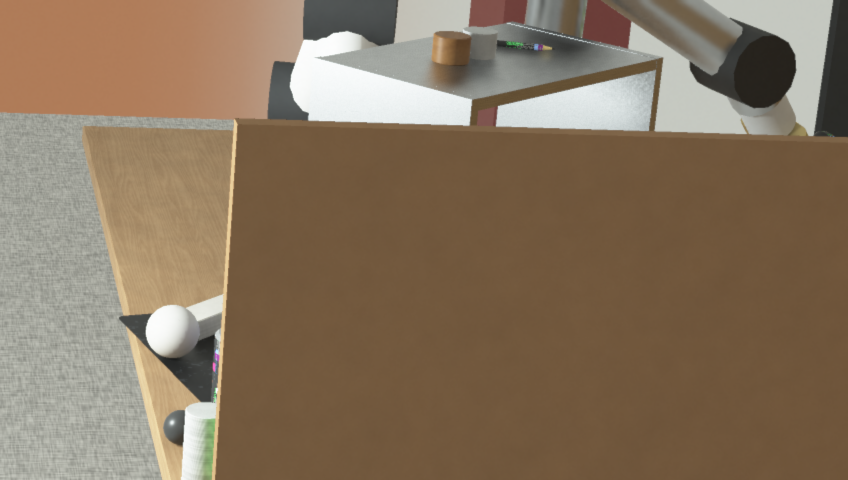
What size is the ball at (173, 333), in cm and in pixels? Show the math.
Actual span ≈ 6.5 cm
Edge pixels: (173, 305), (173, 357)
Apparent span = 357 − 305 = 52 px
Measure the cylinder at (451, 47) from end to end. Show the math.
Actual span ≈ 4.1 cm
Edge pixels: (432, 46), (469, 49)
Apparent span = √((469 − 432)² + (49 − 46)²) = 37 px
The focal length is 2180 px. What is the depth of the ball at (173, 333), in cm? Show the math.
Distance = focal length × actual span ÷ apparent span = 2180 × 6.5 ÷ 52 = 272.5 cm
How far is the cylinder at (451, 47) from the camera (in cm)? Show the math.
Distance = focal length × actual span ÷ apparent span = 2180 × 4.1 ÷ 37 = 241.6 cm
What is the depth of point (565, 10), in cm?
287.9
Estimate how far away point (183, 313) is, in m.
2.723
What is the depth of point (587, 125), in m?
2.616
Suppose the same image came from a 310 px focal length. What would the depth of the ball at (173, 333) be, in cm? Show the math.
Distance = focal length × actual span ÷ apparent span = 310 × 6.5 ÷ 52 = 38.8 cm
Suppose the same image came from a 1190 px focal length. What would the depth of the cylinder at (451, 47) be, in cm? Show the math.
Distance = focal length × actual span ÷ apparent span = 1190 × 4.1 ÷ 37 = 131.9 cm
